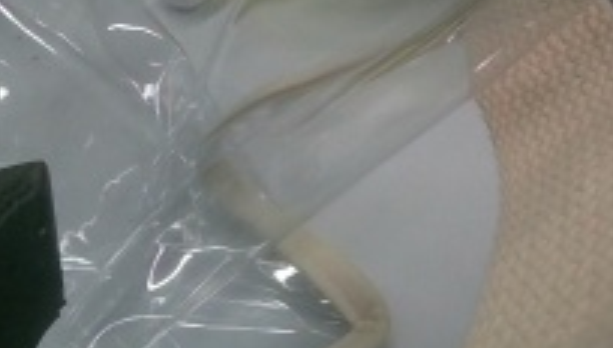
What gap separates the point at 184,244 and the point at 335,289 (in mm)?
42

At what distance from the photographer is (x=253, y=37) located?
0.840 ft

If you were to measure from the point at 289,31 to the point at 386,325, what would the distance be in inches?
5.43

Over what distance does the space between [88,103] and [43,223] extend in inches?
5.58

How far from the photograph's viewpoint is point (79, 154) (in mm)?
199

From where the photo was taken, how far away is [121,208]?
18.7 centimetres

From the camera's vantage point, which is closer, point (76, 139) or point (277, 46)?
point (76, 139)

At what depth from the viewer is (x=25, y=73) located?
22.2 centimetres

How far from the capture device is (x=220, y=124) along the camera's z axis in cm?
21.5

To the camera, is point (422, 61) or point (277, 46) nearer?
point (422, 61)

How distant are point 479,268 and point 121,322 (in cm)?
10.1

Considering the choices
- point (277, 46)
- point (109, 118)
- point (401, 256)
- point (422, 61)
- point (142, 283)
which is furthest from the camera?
point (277, 46)

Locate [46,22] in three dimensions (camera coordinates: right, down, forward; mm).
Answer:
(-100, -58, 244)

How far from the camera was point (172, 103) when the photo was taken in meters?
0.222

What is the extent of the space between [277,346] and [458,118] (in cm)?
11.7

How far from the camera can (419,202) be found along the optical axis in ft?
0.677

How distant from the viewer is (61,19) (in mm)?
246

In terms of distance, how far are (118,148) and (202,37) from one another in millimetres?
69

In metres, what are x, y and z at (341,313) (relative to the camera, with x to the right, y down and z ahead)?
(0.009, 0.036, 0.169)

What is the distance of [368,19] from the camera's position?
10.90 inches

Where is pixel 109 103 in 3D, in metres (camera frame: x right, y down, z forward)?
(-0.067, -0.024, 0.218)

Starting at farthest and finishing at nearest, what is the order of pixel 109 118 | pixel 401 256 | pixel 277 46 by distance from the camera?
pixel 277 46 → pixel 109 118 → pixel 401 256

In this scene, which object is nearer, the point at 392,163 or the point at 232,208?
the point at 232,208
